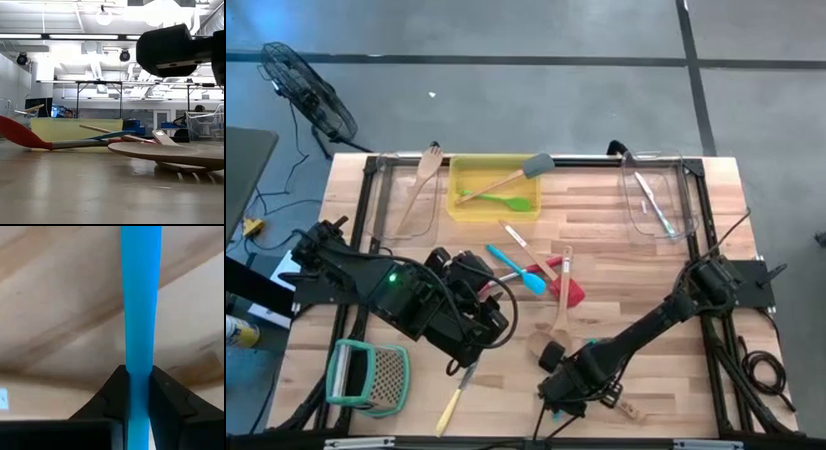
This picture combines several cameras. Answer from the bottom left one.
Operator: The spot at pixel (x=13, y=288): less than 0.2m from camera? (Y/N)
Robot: Y
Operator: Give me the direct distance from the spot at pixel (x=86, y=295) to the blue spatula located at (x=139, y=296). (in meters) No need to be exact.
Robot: 0.03
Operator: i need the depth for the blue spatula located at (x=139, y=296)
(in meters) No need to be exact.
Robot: 0.09
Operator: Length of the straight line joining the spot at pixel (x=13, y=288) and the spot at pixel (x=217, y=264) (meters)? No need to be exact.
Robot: 0.10
